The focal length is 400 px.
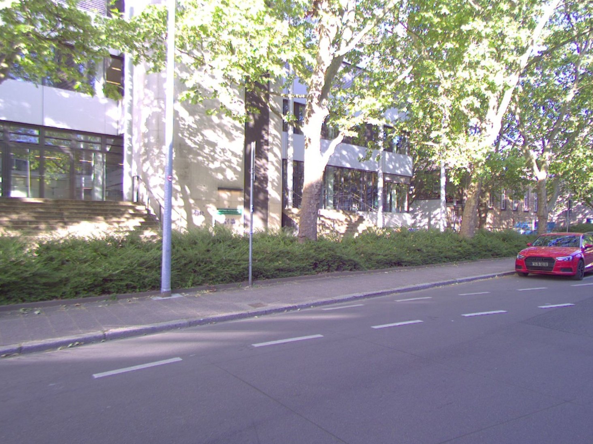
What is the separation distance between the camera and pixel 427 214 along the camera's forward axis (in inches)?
1718

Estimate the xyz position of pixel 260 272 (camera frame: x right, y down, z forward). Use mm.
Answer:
(-865, 1189, 9787)

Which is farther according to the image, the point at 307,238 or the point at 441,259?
the point at 441,259

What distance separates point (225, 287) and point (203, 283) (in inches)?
19.8

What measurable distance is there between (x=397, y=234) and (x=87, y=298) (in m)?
11.1

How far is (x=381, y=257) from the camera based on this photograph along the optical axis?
41.0ft

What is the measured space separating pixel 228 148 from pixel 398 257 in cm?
923

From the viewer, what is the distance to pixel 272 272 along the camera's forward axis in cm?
993

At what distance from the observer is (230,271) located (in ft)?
30.0

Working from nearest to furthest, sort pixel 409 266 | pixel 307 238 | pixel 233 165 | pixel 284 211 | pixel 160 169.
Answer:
pixel 307 238 → pixel 409 266 → pixel 160 169 → pixel 233 165 → pixel 284 211

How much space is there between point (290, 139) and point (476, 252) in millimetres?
10770

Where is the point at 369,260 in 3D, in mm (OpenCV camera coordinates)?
(2271, 1156, 12463)

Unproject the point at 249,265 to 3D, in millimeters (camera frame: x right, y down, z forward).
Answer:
(-1107, 983, 9549)

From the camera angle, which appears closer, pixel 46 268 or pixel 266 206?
pixel 46 268

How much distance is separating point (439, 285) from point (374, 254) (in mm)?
2445

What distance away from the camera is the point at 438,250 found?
1486 cm

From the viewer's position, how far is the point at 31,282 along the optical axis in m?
6.98

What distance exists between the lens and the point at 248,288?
905cm

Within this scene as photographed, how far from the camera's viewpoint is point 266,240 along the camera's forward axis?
36.3ft

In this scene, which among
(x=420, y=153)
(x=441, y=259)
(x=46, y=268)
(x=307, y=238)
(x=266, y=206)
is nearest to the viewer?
(x=46, y=268)

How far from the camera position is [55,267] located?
7.89 meters

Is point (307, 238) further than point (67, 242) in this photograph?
Yes

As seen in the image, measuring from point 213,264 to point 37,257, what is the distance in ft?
10.9
